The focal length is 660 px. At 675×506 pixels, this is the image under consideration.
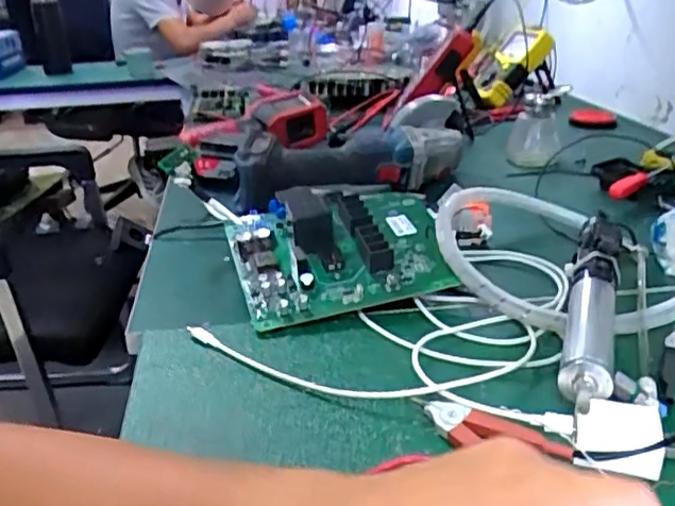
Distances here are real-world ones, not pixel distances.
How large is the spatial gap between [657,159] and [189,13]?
6.287ft

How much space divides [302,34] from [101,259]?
3.379 feet

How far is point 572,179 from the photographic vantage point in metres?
0.88

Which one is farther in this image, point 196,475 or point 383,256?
point 383,256

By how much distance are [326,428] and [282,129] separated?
0.65 m

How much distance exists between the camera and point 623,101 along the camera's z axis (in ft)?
4.27

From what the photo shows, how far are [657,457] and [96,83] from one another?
1.64 metres

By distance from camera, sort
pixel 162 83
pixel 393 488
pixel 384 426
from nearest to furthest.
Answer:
1. pixel 393 488
2. pixel 384 426
3. pixel 162 83

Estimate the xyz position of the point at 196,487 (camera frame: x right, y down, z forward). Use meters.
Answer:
(-0.060, 0.099, 0.278)

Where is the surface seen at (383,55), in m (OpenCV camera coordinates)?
(0.131, -0.564, 1.890)

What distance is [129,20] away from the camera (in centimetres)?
222.3

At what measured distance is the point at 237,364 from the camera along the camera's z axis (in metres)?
0.48

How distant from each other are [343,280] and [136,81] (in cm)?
128.8

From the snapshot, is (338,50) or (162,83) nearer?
(162,83)

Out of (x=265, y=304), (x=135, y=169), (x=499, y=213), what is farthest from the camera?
(x=135, y=169)

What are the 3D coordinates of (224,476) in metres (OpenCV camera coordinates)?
(-0.048, 0.095, 0.282)

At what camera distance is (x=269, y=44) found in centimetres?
199.2

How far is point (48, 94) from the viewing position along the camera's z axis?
166.4 centimetres

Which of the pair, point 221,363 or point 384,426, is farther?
point 221,363

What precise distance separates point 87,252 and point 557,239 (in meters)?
1.06

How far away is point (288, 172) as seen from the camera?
75.8 centimetres

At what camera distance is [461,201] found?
676mm

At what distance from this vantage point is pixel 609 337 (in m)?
0.50
